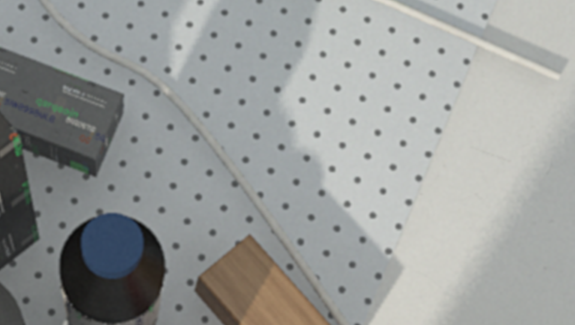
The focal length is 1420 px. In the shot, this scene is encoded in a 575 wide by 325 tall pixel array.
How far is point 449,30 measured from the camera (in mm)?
911

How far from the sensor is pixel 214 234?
858 millimetres

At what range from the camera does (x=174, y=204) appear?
33.88 inches

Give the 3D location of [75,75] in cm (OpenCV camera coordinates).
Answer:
(-12.6, -5.2, 83.9)

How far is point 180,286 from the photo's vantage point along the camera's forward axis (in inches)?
33.30

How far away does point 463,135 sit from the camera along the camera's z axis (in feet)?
2.949

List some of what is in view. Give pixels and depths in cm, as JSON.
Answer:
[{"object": "block", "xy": [273, 319], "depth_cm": 80.5}]

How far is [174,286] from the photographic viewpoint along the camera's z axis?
2.774 feet

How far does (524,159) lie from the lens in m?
0.899

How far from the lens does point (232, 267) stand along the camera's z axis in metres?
0.811
